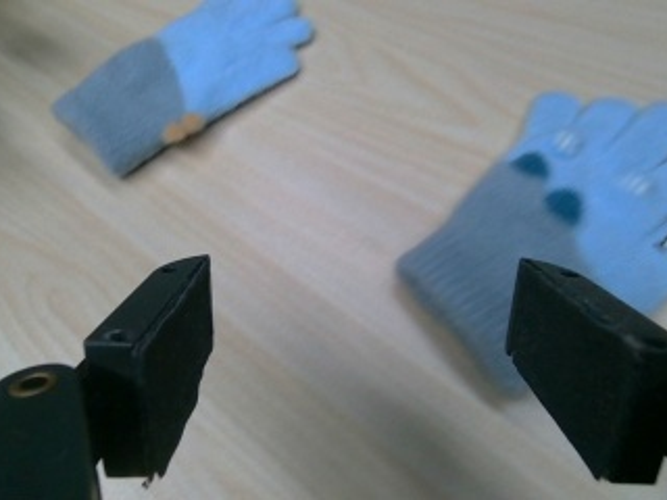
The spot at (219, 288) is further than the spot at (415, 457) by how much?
approximately 3.4 cm
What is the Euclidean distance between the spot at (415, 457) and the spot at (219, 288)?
approximately 9.0 cm
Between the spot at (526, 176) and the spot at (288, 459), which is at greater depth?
the spot at (526, 176)
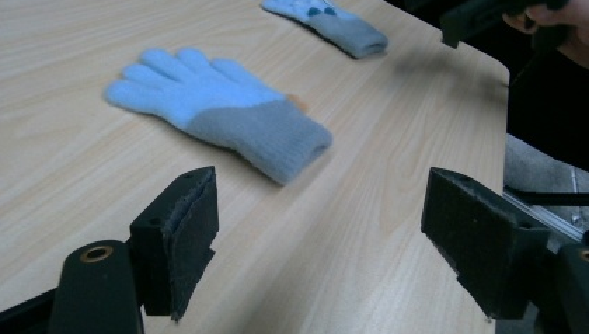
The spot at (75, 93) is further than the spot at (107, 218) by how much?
approximately 3.9 cm
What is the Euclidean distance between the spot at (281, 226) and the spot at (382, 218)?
approximately 6.2 cm
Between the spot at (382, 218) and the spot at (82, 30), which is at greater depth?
the spot at (82, 30)
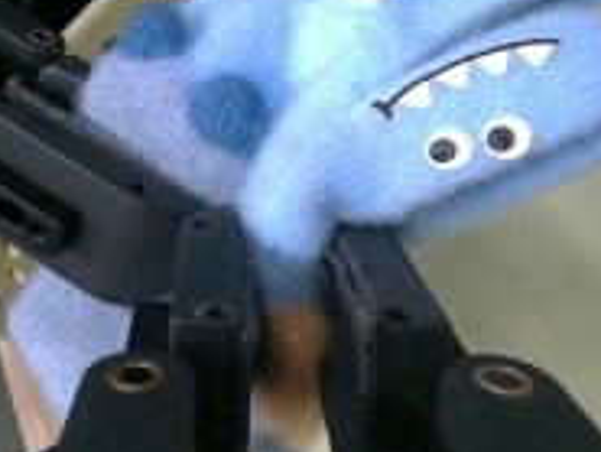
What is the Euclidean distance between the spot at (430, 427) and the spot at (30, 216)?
approximately 6.9 cm
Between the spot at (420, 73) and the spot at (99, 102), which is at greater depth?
the spot at (99, 102)
